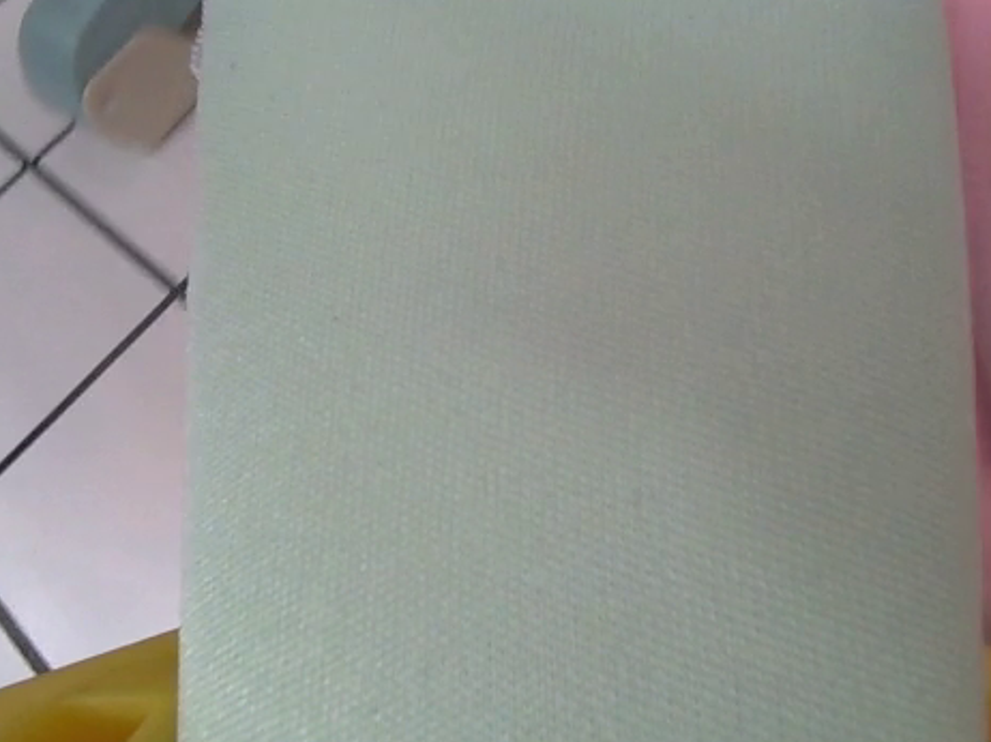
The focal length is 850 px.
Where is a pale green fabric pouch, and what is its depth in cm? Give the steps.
Position in the image: (578, 307)
Edge pixels: (194, 328), (968, 328)
Size in pixels = 968 - 194 = 774 px
True size ≈ 5.7 cm
Depth = focal length · true size / size in pixels = 850 · 5.7 / 774 = 6.3 cm
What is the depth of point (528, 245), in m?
0.062
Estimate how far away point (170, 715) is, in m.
0.066
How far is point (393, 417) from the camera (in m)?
0.060
